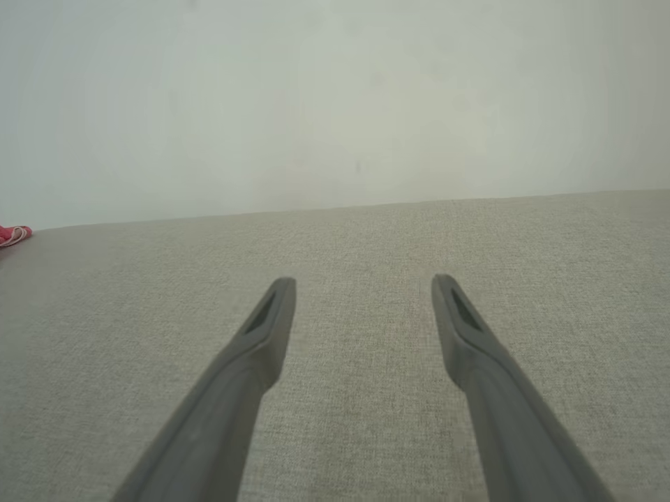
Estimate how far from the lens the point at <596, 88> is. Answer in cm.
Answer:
41.6 centimetres
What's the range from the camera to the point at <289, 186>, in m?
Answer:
0.588 metres
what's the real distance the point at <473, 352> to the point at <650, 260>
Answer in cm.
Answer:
24.0 centimetres
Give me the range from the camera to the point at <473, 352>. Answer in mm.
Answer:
77 millimetres
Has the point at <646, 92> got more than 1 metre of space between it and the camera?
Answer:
no
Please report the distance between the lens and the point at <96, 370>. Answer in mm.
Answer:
228 millimetres
